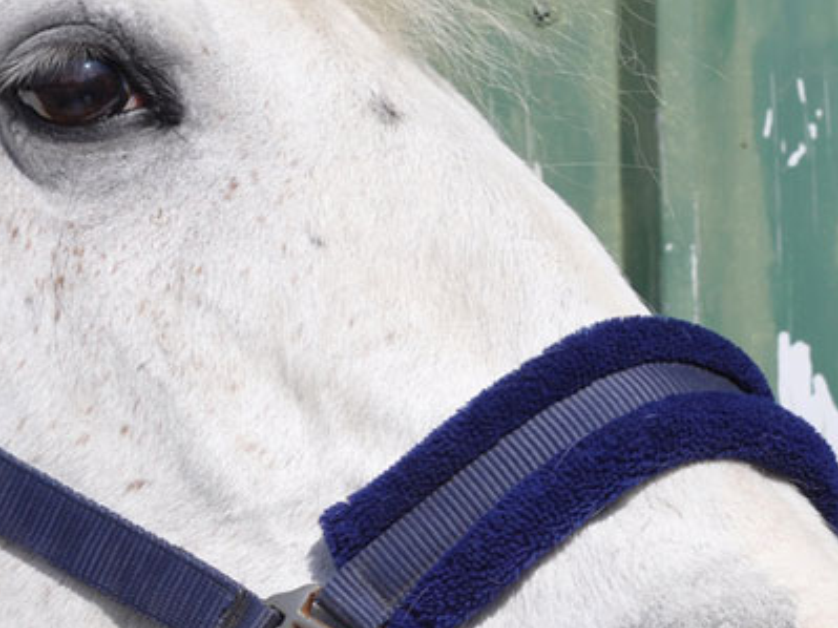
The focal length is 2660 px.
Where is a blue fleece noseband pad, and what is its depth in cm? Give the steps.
Pixel: (553, 469)
Edges: (322, 591), (763, 377)
Size in the image = √((763 - 322)² + (591 - 377)²) = 490 px
True size ≈ 16.1 cm
Distance = focal length · true size / size in the image = 2660 · 16.1 / 490 = 87.4 cm
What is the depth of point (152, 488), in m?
0.910
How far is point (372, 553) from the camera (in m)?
0.874
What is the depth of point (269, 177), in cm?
91.3
